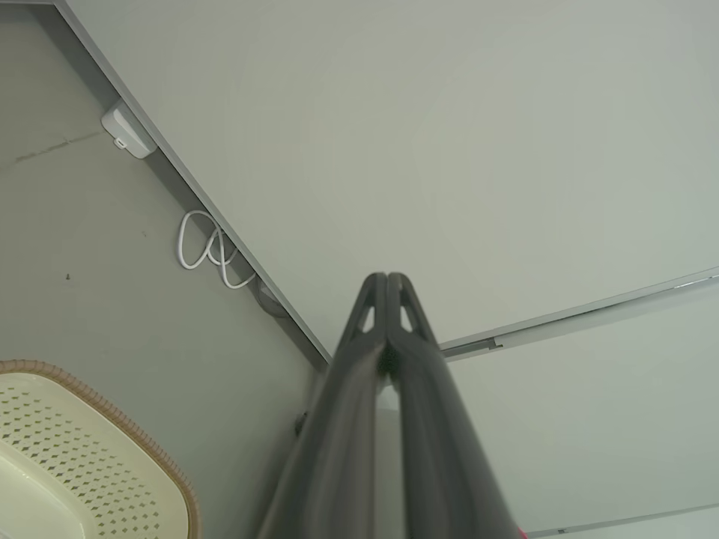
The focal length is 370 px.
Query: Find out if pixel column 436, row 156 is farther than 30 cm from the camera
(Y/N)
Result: Y.
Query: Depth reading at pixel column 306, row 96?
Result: About 62.4 cm.
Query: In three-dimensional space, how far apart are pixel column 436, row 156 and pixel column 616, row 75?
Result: About 31.7 cm.
